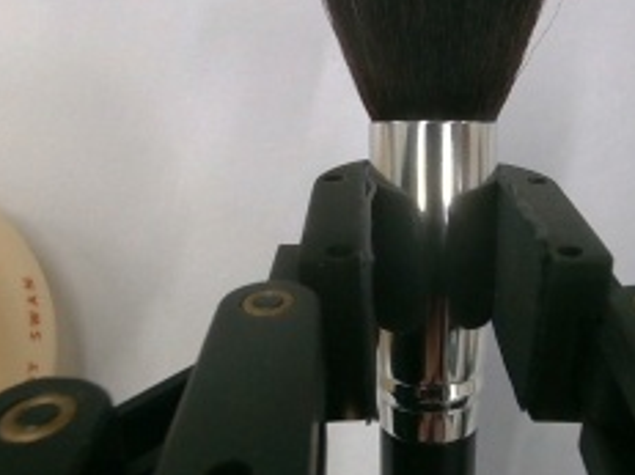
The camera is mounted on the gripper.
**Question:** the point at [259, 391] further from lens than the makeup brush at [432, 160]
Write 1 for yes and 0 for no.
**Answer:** 0

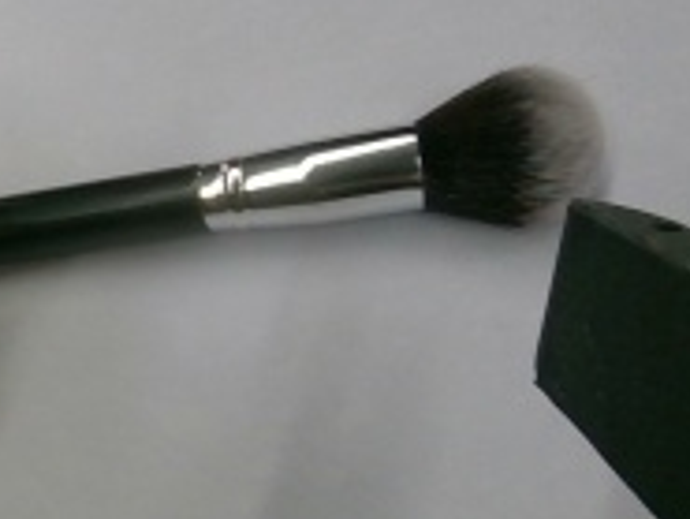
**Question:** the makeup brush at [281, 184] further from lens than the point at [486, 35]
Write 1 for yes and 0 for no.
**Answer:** 0

